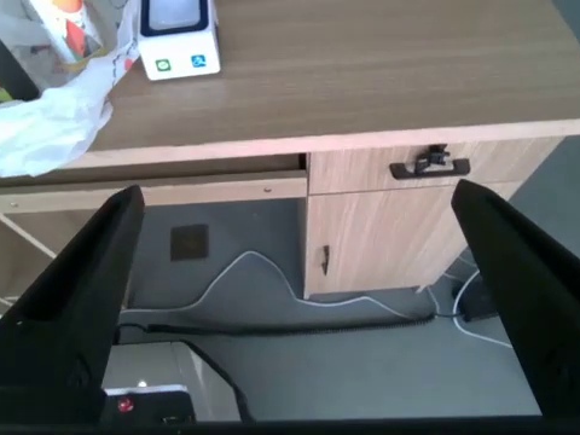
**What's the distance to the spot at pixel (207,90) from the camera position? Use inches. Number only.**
19.8

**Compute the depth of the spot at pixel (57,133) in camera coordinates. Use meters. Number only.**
0.408

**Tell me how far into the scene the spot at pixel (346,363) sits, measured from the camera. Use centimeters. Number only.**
104.2

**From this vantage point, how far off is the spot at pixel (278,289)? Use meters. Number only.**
1.134

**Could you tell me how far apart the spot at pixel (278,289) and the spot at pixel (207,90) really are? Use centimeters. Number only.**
73.5

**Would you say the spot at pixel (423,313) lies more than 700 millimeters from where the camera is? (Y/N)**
Y.

